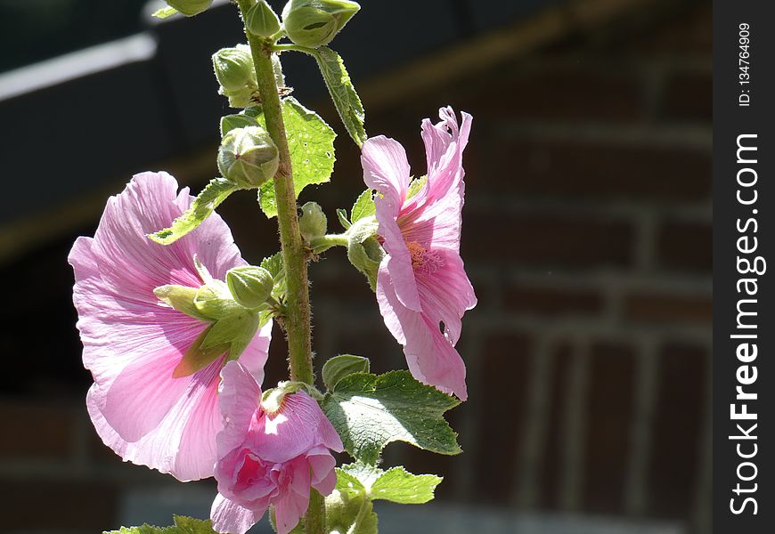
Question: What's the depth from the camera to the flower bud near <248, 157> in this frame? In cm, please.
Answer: 55.5 cm.

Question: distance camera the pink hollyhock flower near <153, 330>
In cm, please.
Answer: 60.8 cm.

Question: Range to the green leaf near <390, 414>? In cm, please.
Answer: 56.9 cm.

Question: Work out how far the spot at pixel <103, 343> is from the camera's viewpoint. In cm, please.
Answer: 59.3 cm.

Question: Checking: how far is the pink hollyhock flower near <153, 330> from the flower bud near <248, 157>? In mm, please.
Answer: 84 mm.

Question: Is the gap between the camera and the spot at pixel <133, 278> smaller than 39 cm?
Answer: Nope.

